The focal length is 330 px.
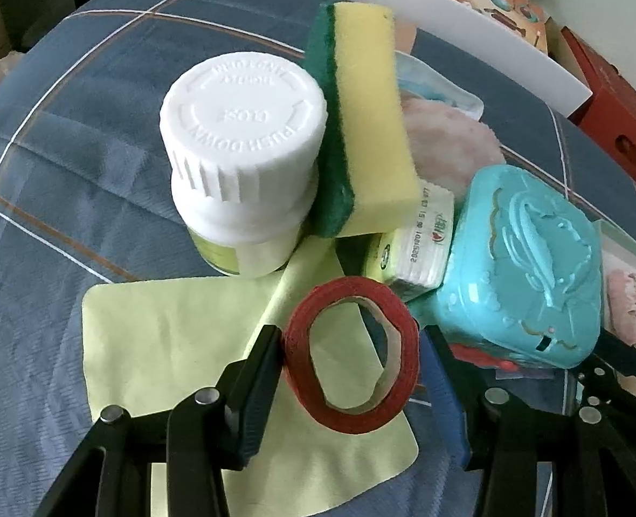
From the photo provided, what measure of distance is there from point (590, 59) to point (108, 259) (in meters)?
0.724

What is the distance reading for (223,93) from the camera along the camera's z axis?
8.6cm

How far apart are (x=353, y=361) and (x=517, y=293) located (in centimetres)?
9.1

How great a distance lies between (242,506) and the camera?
126 mm

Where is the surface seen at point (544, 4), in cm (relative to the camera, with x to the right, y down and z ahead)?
(44.9, -52.2, 40.2)

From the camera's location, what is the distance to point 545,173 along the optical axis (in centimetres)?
24.9

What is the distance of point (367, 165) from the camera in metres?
0.106

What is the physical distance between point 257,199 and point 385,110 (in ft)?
0.187

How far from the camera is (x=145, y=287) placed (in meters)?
0.156

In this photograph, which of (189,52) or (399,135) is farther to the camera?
(189,52)

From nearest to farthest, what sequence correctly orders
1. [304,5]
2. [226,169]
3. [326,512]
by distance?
[226,169]
[326,512]
[304,5]

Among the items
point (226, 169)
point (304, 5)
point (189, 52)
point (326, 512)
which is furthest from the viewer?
point (304, 5)

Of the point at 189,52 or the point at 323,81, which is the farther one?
the point at 189,52

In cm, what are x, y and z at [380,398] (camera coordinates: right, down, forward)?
(2.3, 5.3, 11.7)

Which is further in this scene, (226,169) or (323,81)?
(323,81)

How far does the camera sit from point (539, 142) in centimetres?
26.6

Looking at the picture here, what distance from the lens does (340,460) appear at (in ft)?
0.473

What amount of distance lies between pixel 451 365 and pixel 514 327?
0.100 ft

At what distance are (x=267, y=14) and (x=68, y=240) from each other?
10.02 inches

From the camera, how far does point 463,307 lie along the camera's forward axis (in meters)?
0.106

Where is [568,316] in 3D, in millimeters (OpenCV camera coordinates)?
(99, 24, 102)

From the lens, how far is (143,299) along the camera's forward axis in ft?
0.504

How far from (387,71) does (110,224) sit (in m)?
0.162
